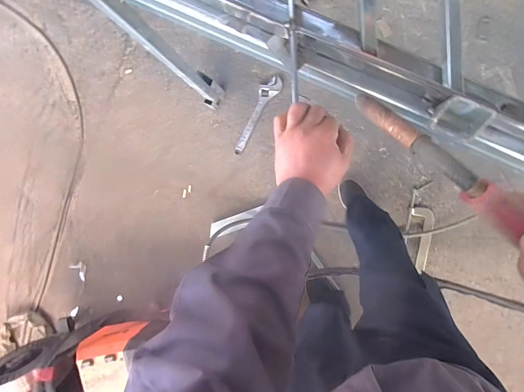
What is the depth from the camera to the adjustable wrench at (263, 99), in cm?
130.6
